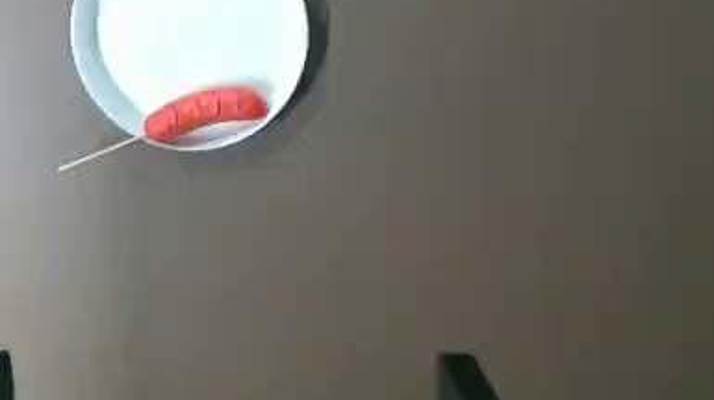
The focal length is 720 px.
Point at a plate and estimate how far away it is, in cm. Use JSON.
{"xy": [186, 2], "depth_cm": 56.7}
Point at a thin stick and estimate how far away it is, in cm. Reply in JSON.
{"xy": [121, 143], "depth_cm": 59.6}
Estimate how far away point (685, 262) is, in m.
0.589
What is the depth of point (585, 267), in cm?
59.5
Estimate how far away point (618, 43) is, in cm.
55.6
